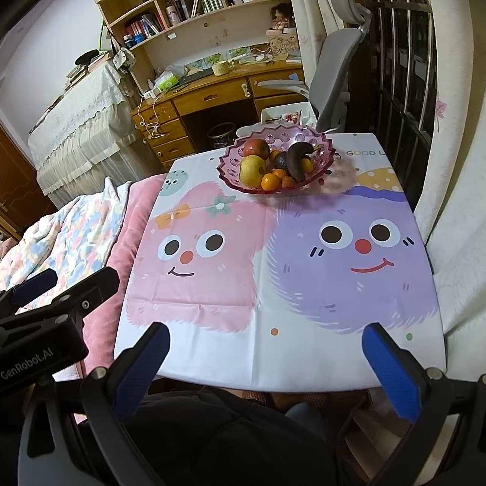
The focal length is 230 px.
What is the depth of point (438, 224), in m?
0.329
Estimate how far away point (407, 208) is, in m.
0.428
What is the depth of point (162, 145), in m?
1.405
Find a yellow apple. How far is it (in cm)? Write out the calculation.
Location: (252, 170)
Edge pixels: (239, 169), (264, 173)
Span in the image = √((264 - 239)² + (173 - 169)²) = 25 px
Actual span ≈ 5.5 cm
Distance = focal length · actual span / span in the image = 230 · 5.5 / 25 = 50.6 cm
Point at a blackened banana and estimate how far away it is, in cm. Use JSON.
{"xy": [297, 157], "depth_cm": 46.8}
